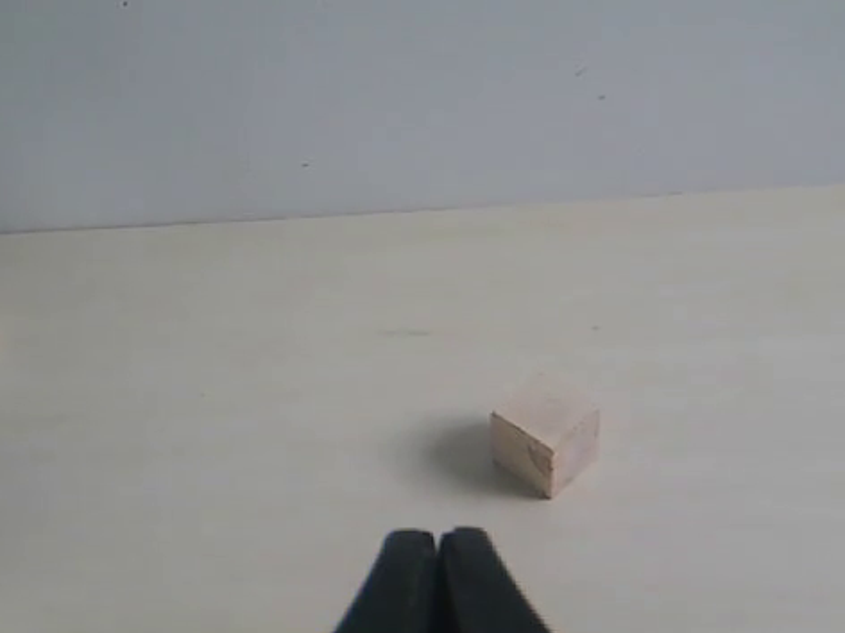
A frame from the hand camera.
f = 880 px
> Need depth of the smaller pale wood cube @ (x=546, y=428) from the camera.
Roughly 43.1 cm from the viewpoint.
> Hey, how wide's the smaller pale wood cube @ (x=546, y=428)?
Maybe 5.8 cm.
